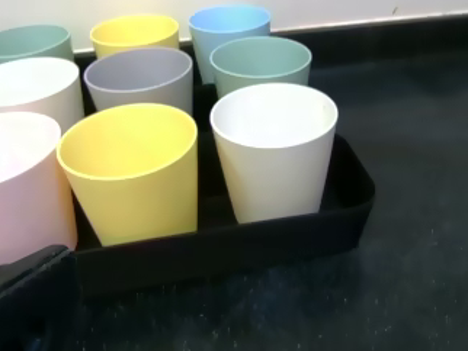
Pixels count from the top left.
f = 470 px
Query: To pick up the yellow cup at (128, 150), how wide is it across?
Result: roughly 6.3cm
